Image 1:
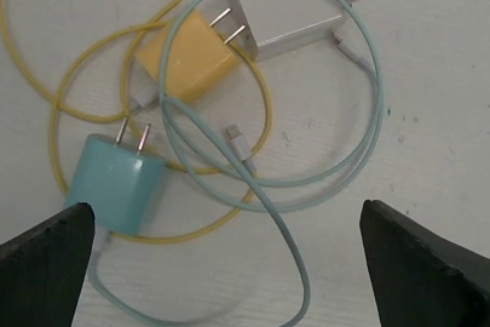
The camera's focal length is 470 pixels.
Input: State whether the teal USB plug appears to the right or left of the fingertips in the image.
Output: Left
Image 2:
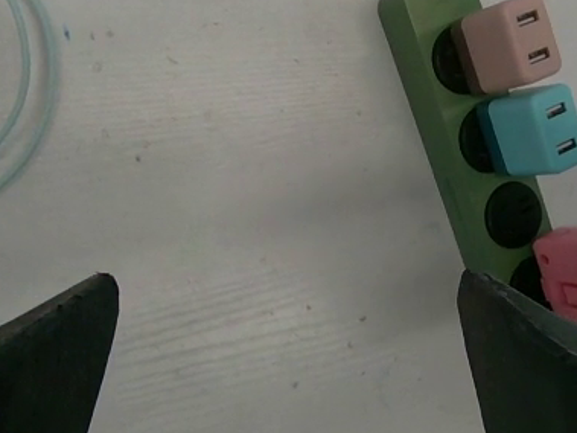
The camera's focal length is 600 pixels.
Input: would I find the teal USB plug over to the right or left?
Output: Right
